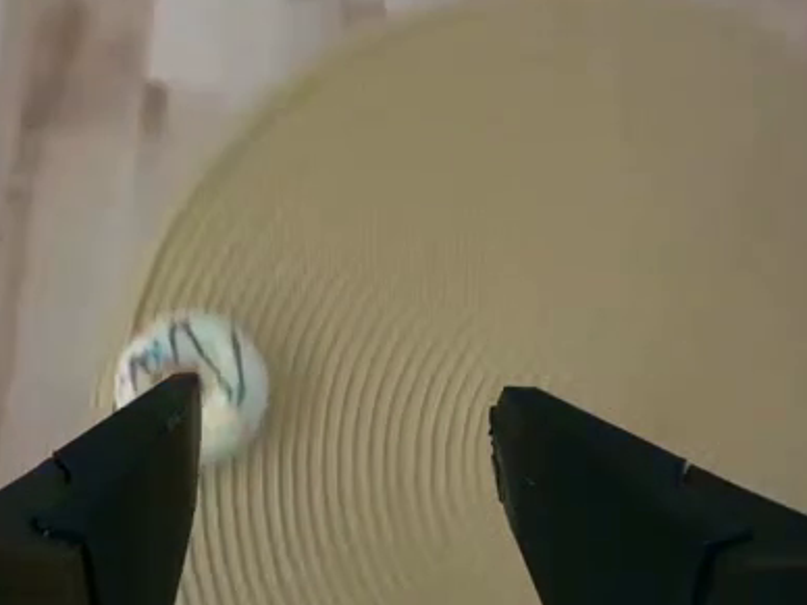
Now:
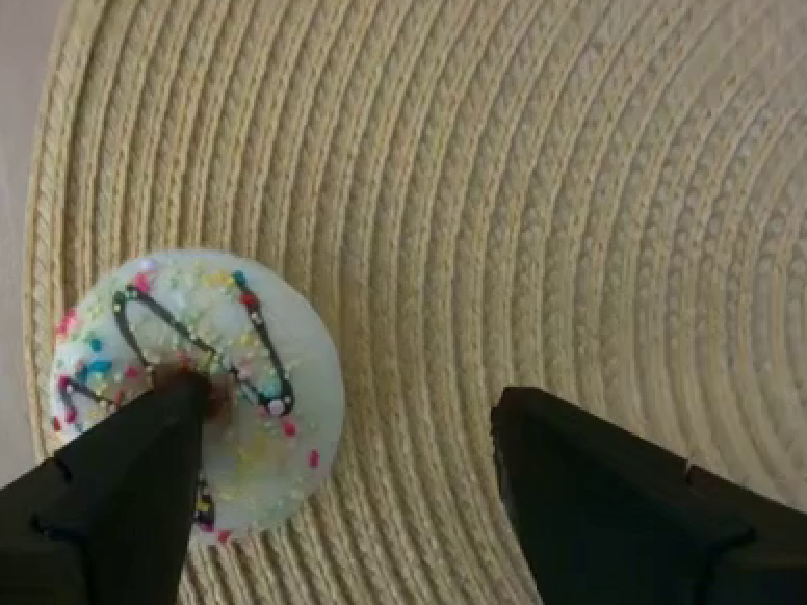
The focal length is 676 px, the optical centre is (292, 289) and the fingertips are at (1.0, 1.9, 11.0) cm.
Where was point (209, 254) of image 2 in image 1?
[220, 317]
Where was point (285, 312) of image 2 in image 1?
[251, 353]
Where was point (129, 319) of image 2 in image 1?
[176, 337]
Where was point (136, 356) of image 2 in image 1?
[175, 358]
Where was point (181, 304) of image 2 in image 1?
[202, 337]
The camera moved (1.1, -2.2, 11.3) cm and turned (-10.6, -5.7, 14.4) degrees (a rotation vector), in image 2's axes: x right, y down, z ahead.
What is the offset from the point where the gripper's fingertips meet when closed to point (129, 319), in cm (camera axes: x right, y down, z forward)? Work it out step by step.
Match in image 1: (176, 337)
Lens distortion: small
Without the rotation = (176, 337) rotated by (10.6, 5.7, -14.4) degrees = (243, 232)
Parallax in x = 243 - 129 = 114 px
Pixels from centre = 243 - 292 = -49 px
Depth = (focal length * move right - pixels from centre * move ahead) / parallax = (676 * 1.1 - (-49) * 11.3) / 114 = (743.6 - (-553.7)) / 114 = 1297.3 / 114 = 11.4 cm
Right of the camera = (x - centre x) * depth / focal length = (129 - 292) * 11.4 / 676 = -2.7 cm
Down from the camera = (y - centre y) * depth / focal length = (319 - 289) * 11.4 / 676 = 0.5 cm
From the fingertips = (right, down, depth) - fingertips = (-2.7, 0.5, 11.4) - (1.0, 1.9, 11.0) = (-3.7, -1.4, 0.4) cm
Between the fingers? maybe
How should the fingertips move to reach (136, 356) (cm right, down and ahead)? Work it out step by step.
Match in image 1: (175, 358)
Lens distortion: small
Without the rotation = (175, 358) rotated by (10.6, 5.7, -14.4) degrees = (248, 252)
Parallax in x = 248 - 136 = 112 px
Pixels from centre = 248 - 292 = -44 px
Depth = (focal length * move right - pixels from centre * move ahead) / parallax = (676 * 1.1 - (-44) * 11.3) / 112 = (743.6 - (-497.2)) / 112 = 1240.8 / 112 = 11.1 cm
Right of the camera = (x - centre x) * depth / focal length = (136 - 292) * 11.1 / 676 = -2.6 cm
Down from the camera = (y - centre y) * depth / focal length = (356 - 289) * 11.1 / 676 = 1.1 cm
From the fingertips = (right, down, depth) - fingertips = (-2.6, 1.1, 11.1) - (1.0, 1.9, 11.0) = (-3.6, -0.8, 0.1) cm
Between the fingers? maybe
